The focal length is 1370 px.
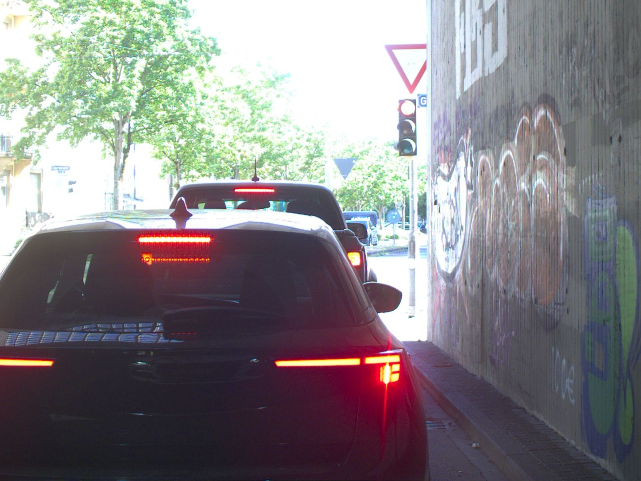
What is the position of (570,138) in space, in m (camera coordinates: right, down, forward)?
(1.60, -0.65, 8.81)

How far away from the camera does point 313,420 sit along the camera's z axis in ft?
14.2

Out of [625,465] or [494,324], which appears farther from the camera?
[494,324]

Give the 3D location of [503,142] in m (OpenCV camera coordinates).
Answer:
(1.52, -0.81, 11.43)

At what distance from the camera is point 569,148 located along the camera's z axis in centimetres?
881

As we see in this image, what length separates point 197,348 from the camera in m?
4.33

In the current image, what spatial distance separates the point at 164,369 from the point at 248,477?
44 cm

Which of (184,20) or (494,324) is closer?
(494,324)

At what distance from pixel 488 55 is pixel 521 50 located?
1.54 m

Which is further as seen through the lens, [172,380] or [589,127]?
[589,127]

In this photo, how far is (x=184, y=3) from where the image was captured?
54826mm

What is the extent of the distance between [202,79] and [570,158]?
156ft

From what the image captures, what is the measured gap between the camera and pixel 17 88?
2186 inches

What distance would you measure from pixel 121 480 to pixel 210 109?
177 feet

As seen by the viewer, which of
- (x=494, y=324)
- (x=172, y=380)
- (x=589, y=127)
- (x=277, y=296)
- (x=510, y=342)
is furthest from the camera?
(x=494, y=324)

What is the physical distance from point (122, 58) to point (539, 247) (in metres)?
48.3

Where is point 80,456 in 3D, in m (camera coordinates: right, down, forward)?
(-0.75, 0.67, 4.28)

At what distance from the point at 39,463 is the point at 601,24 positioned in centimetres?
479

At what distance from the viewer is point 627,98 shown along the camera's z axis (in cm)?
733

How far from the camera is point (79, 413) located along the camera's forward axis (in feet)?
14.1

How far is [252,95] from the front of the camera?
66.8m

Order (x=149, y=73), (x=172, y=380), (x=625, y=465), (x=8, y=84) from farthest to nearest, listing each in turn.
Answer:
(x=8, y=84)
(x=149, y=73)
(x=625, y=465)
(x=172, y=380)

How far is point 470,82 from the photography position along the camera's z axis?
1346cm
